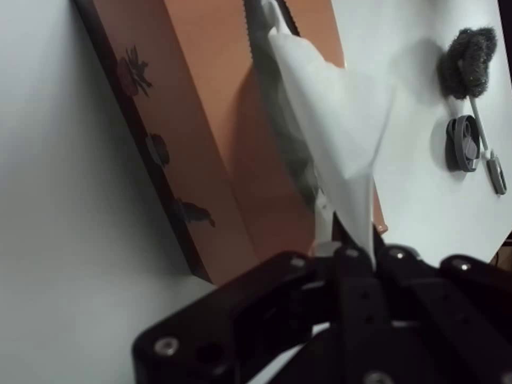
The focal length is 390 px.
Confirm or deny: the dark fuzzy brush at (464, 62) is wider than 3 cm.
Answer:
Yes
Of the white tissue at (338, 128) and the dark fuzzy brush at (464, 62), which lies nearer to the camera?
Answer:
The white tissue
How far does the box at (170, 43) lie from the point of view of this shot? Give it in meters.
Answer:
0.198 m
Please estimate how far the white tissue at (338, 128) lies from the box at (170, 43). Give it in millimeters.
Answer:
101 mm
